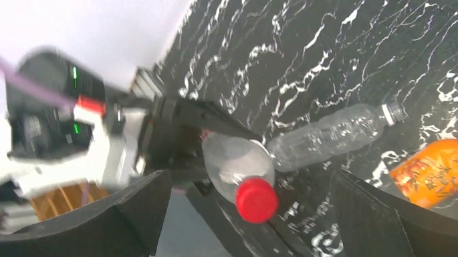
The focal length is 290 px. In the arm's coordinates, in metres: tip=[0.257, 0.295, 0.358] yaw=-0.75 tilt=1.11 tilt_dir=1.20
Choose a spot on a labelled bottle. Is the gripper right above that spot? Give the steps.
Labelled bottle: at (238, 163)
Going straight down, the gripper lands at: (390, 170)
Offset right in the picture ≈ -0.079 m
Offset up in the picture ≈ 0.008 m
Picture right, in the arm's axes = (cos(yaw), sin(yaw)) = (cos(-0.75), sin(-0.75)) = (0.732, -0.682)
Picture up, in the arm's axes = (-sin(yaw), cos(yaw)) = (0.682, 0.732)
Move = offset right × picture right + offset up × picture up = -0.079 × (0.732, -0.682) + 0.008 × (0.682, 0.732) = (-0.052, 0.060) m
Goal = tip + move = (0.257, 0.295) + (-0.052, 0.060) = (0.205, 0.355) m
Distance to move = √((-0.052)² + 0.060²) = 0.079 m
Lined up (within 0.02 m)? 0.079 ≥ 0.02, so no
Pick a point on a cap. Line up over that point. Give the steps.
Cap: at (256, 196)
Going straight down, the gripper lands at: (390, 170)
Offset right in the picture ≈ -0.037 m
Offset up in the picture ≈ -0.018 m
Picture right, in the arm's axes = (cos(yaw), sin(yaw)) = (cos(-0.75), sin(-0.75)) = (0.732, -0.682)
Picture up, in the arm's axes = (-sin(yaw), cos(yaw)) = (0.682, 0.732)
Move = offset right × picture right + offset up × picture up = -0.037 × (0.732, -0.682) + (-0.018) × (0.682, 0.732) = (-0.039, 0.012) m
Goal = tip + move = (0.257, 0.295) + (-0.039, 0.012) = (0.218, 0.307) m
Distance to move = √((-0.039)² + 0.012²) = 0.041 m
Lined up already (within 0.02 m)? 0.041 ≥ 0.02, so no
